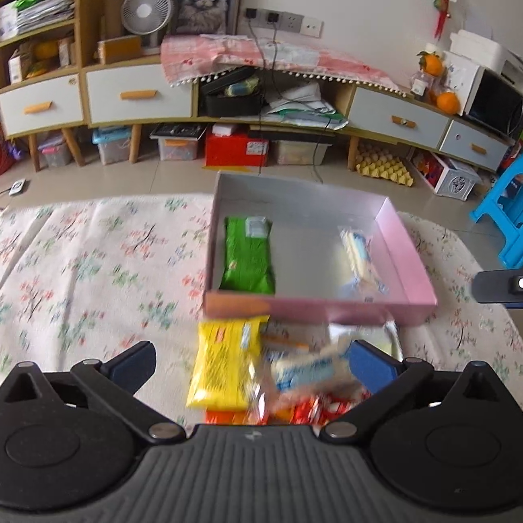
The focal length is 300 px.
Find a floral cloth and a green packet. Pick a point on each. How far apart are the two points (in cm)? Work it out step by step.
Floral cloth: at (58, 285), depth ≈ 28.4 cm
Green packet: at (249, 267), depth ≈ 27.9 cm
Difference across the image ≈ 21.4 cm
Depth difference = 28.4 − 27.9 = 0.5 cm
Total distance = √(difference across the image² + depth difference²) = √(21.4² + 0.5²) = 21.4 cm
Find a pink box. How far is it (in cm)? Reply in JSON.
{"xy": [307, 213], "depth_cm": 41.6}
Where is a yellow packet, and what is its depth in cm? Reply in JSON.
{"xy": [229, 353], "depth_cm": 23.9}
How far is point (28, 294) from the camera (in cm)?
27.1
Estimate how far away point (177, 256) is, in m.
0.334
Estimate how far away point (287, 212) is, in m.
0.409
